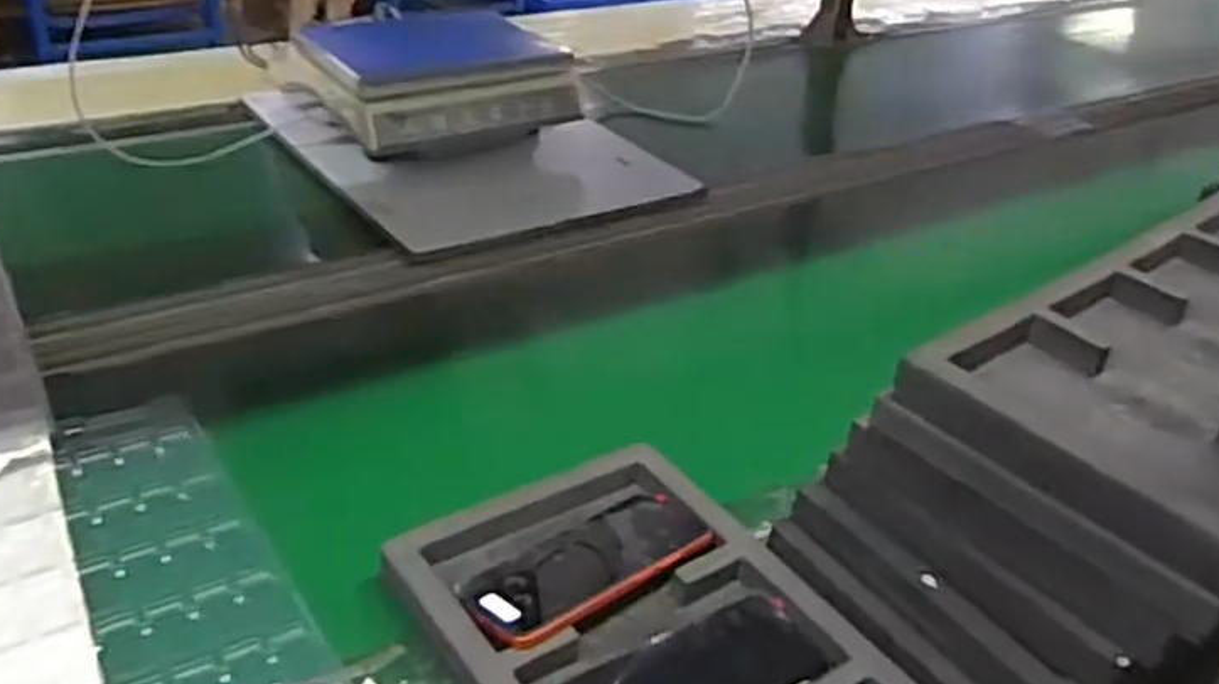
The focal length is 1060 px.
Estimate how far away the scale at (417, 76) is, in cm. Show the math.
Endpoints: (316, 96), (576, 65)
Actual size ≈ 34.6 cm
Size in the image = √((576 - 316)² + (96 - 65)²) = 262 px
Distance = focal length × actual size / size in the image = 1060 × 34.6 / 262 = 140.0 cm
